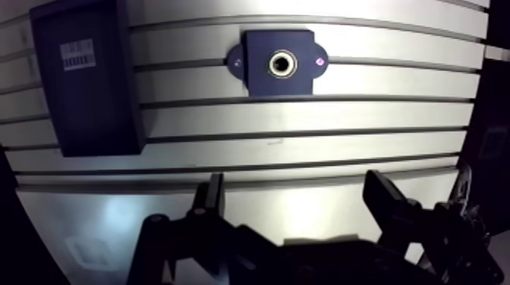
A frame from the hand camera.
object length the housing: 11.9 cm
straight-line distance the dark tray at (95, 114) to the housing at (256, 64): 22.2 cm
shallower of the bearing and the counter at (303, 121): The bearing
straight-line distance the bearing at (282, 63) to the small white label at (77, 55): 25.5 cm
